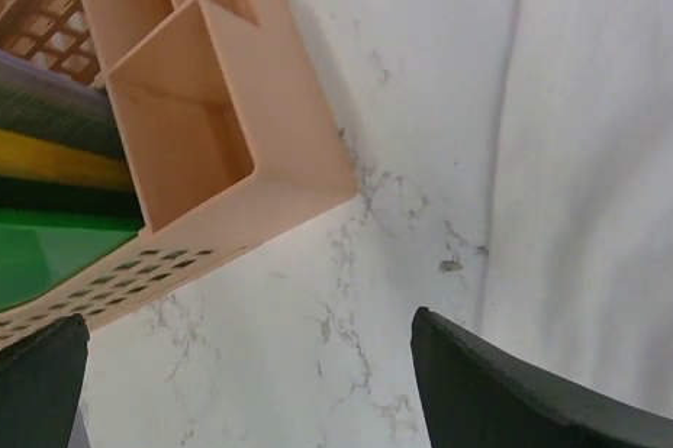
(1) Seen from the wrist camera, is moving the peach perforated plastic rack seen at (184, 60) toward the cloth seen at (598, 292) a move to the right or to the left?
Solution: right
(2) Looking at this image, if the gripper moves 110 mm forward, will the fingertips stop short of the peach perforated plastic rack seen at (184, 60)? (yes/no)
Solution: yes
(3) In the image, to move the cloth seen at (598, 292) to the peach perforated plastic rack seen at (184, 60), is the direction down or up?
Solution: up
